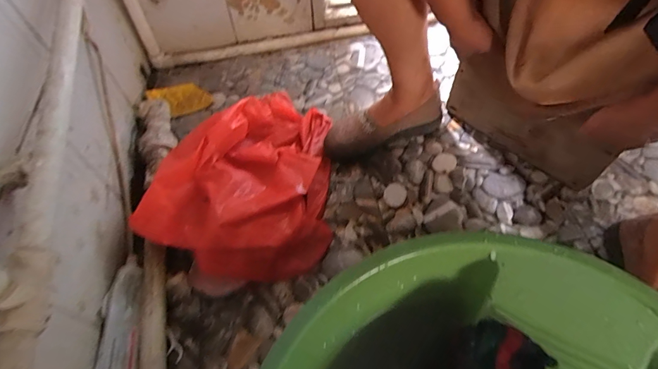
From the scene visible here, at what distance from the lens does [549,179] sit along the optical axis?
0.644 meters

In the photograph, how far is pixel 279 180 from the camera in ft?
2.045

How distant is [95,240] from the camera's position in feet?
1.679

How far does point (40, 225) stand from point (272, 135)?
1.377 feet

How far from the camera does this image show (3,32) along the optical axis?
53.2 cm

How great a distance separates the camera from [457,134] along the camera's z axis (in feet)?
2.338

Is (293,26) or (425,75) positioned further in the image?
(293,26)

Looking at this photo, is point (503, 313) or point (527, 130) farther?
point (527, 130)

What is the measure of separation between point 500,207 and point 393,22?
0.349 m

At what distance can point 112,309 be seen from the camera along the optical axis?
1.669 feet

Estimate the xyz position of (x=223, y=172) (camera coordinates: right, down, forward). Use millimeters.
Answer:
(-170, -19, 598)

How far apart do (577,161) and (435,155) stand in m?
0.222

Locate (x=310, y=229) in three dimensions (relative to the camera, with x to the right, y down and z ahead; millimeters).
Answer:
(-29, 73, 603)

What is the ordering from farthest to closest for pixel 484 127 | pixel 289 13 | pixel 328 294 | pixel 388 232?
pixel 289 13, pixel 484 127, pixel 388 232, pixel 328 294

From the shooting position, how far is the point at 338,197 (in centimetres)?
64.8

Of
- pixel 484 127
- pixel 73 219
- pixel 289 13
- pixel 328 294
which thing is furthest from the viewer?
pixel 289 13

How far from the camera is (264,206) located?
0.579m

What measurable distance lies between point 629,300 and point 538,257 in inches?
3.54

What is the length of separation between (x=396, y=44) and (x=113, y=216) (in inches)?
19.74

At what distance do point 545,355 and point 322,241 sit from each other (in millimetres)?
340

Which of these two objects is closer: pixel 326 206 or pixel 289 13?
pixel 326 206

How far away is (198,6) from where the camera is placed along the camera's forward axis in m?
0.788

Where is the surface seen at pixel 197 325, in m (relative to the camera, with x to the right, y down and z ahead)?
(-0.191, 0.206, 0.541)
